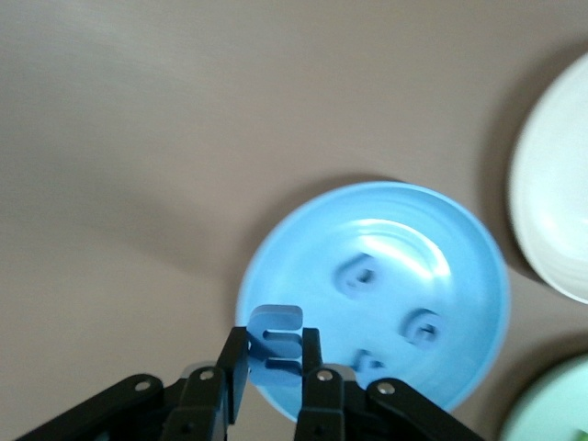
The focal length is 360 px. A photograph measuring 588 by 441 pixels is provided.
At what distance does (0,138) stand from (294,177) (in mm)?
195

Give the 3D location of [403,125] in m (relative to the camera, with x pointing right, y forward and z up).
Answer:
(0.077, 0.255, 0.071)

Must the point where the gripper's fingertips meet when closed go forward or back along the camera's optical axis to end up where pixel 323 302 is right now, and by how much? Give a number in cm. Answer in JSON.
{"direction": "forward", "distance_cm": 10.4}

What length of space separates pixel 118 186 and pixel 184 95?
0.251ft

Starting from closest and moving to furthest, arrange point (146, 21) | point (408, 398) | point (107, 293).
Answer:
point (408, 398)
point (146, 21)
point (107, 293)

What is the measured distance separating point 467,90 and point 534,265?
0.139 meters

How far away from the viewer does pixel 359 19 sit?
238 mm

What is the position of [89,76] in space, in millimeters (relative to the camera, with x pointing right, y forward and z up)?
(-135, 229, 96)

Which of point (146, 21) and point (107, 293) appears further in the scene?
point (107, 293)

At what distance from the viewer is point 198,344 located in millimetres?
271

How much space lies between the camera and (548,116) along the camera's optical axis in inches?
9.97

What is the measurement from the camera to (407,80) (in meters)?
0.249

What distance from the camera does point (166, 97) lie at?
23.6 centimetres

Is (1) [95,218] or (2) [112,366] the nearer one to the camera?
(1) [95,218]

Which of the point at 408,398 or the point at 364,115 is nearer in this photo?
the point at 408,398

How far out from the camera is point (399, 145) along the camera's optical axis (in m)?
0.257

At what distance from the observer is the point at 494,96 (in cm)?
25.7

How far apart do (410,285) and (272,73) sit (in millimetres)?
184

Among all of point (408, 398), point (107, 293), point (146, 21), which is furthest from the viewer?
point (107, 293)

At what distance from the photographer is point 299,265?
259mm

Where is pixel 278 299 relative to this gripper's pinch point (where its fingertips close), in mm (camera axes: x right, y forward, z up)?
(-3, 97, 7)

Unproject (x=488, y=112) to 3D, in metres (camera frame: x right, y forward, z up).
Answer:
(0.140, 0.259, 0.082)

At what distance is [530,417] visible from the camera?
29.8 centimetres

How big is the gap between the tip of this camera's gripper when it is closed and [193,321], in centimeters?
12.3

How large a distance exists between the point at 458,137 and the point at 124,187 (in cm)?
24.2

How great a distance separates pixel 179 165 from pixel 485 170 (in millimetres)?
224

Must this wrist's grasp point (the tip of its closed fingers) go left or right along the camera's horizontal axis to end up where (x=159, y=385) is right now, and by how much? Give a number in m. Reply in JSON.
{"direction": "left", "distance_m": 0.033}
